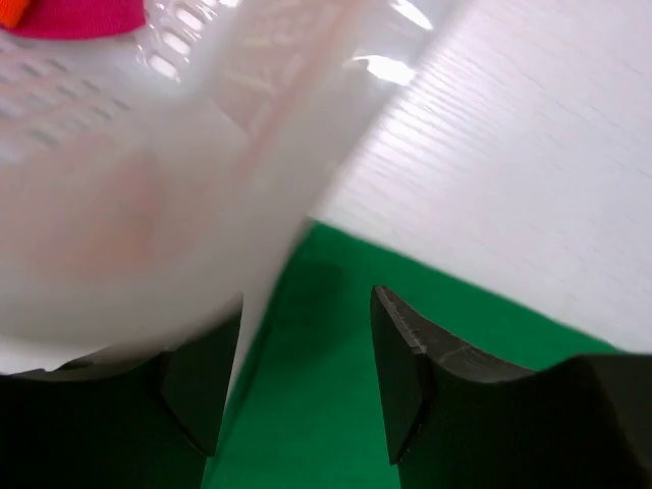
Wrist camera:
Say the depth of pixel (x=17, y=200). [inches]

6.1 inches

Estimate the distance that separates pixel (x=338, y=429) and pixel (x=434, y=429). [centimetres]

15.9 centimetres

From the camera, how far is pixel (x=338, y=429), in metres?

0.210 metres

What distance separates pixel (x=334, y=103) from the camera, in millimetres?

161 millimetres

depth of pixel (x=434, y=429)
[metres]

0.065 metres

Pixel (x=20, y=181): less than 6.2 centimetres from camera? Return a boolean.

false

